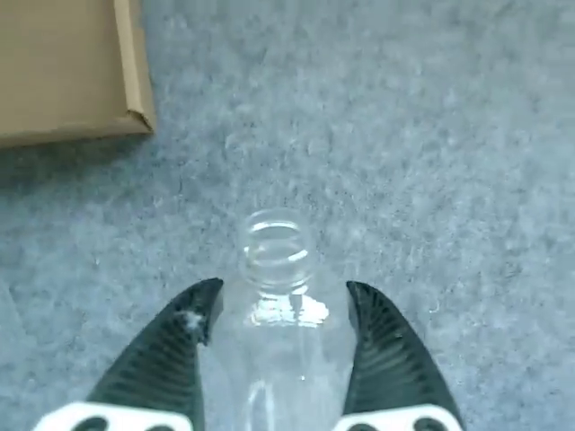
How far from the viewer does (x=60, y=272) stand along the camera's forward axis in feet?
0.69

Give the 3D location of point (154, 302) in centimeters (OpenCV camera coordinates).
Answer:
(-7.6, 4.6, 21.5)

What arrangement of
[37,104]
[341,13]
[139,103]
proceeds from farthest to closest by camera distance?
[341,13], [37,104], [139,103]

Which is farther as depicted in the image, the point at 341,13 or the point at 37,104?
the point at 341,13

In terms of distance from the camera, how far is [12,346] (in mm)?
206

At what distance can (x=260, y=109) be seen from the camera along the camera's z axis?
0.723ft

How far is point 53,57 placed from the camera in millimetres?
205

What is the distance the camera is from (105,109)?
209mm

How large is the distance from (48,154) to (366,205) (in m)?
0.17

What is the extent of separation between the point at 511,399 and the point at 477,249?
9.4 cm

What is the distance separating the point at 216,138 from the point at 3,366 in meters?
0.16

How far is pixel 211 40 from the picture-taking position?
0.709 feet

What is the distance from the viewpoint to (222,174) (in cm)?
21.8

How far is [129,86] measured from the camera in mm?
171

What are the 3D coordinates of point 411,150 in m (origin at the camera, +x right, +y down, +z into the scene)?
(0.065, -0.038, 0.232)

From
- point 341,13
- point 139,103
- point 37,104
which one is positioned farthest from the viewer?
point 341,13

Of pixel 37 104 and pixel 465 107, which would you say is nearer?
pixel 37 104

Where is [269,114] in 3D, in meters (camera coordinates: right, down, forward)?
(-0.016, -0.056, 0.221)

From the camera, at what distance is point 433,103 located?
23.3cm

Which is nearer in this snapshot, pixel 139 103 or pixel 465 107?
pixel 139 103

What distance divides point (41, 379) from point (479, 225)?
9.94 inches

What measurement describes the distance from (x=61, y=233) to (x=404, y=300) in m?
0.19

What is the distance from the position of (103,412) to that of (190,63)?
18.6 cm
